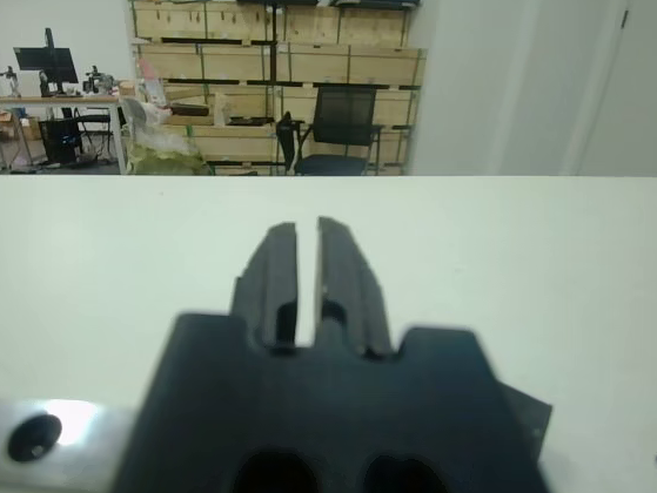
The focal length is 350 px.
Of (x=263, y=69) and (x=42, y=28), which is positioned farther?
(x=42, y=28)

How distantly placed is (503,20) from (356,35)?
986mm

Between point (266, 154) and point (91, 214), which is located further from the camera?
point (266, 154)

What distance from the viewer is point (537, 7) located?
93.58 inches

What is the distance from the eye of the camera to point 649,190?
0.657 meters

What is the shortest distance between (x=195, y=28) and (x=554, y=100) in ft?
8.466

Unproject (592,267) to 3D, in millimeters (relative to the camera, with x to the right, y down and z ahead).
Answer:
(255, 20, 350)

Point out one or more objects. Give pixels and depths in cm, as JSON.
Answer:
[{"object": "office chair", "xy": [341, 126], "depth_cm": 248.9}]

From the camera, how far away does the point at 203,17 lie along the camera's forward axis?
7.881 feet

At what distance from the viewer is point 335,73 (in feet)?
8.436

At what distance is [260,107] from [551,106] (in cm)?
210.0

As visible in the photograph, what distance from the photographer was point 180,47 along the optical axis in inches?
95.89

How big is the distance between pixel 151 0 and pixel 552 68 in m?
2.803

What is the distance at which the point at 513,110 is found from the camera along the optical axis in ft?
8.618

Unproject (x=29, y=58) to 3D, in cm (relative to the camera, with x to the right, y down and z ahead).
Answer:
(-241.4, -153.5, 264.8)

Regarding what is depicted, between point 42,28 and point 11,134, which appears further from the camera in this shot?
point 11,134

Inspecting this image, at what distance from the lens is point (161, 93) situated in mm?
2377

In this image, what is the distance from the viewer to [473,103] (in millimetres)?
2630
